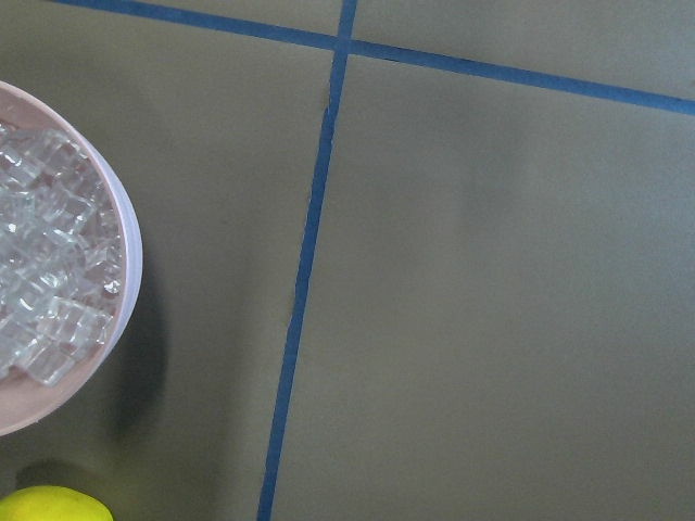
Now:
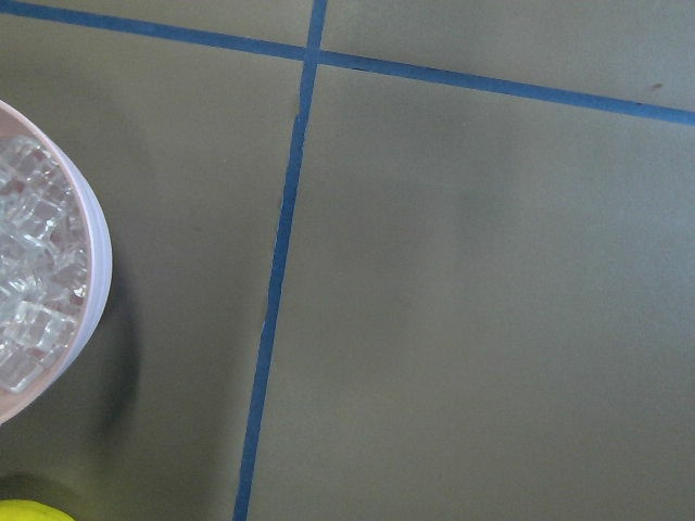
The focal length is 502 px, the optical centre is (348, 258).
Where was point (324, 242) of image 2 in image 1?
[351, 237]
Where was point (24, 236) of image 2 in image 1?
[54, 231]
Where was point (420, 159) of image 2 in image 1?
[451, 153]
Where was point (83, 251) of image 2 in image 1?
[114, 247]
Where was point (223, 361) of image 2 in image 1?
[249, 354]
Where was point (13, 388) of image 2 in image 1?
[46, 381]
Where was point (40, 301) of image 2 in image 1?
[73, 296]
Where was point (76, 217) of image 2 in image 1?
[106, 212]
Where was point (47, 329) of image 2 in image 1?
[79, 324]
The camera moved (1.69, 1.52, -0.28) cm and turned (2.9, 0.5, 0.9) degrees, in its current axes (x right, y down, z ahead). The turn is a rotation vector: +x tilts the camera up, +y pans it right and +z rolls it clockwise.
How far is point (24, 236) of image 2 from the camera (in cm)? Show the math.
Same point in image 1: (54, 231)
Lens distortion: small
With the camera's turn undone = (54, 231) rotated by (-2.9, -0.5, -0.9) degrees = (48, 261)
Parallax in y = 261 - 236 = 25 px
Pixels from centre = 261 - 258 = 3 px
Depth = (focal length * move down - pixels from centre * move ahead) / parallax = (502 * 1.52 - 3 * (-0.28)) / 25 = (763.04 - (-0.84)) / 25 = 763.88 / 25 = 30.6 cm
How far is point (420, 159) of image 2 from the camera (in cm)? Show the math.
Same point in image 1: (451, 153)
Lens distortion: small
With the camera's turn undone = (451, 153) rotated by (-2.9, -0.5, -0.9) degrees = (444, 178)
Parallax in x = 444 - 420 = 24 px
Pixels from centre = 444 - 348 = 96 px
Depth = (focal length * move right - pixels from centre * move ahead) / parallax = (502 * 1.69 - 96 * (-0.28)) / 24 = (848.38 - (-26.88)) / 24 = 875.26 / 24 = 36.5 cm
